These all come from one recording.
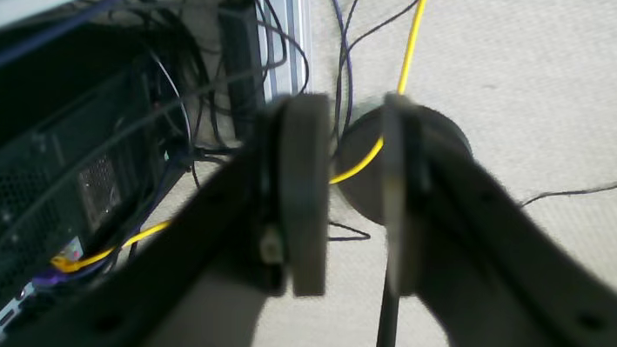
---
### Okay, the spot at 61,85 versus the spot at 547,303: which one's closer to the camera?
The spot at 547,303.

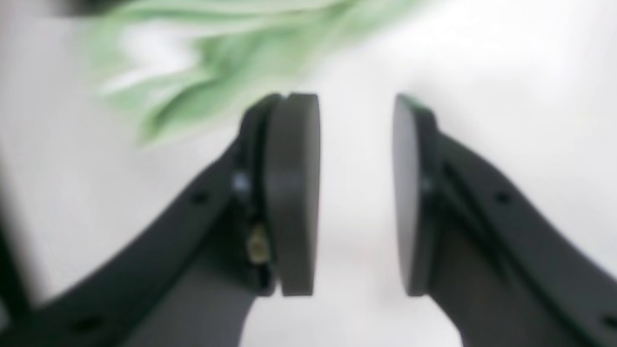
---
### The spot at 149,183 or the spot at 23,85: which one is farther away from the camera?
The spot at 23,85.

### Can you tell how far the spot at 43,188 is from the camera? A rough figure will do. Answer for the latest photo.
273 mm.

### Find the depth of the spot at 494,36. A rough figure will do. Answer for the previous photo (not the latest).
590 mm.

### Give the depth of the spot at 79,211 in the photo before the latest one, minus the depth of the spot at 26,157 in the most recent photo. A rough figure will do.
231 mm.

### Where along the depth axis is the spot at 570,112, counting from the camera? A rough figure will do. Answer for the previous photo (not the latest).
622 mm.

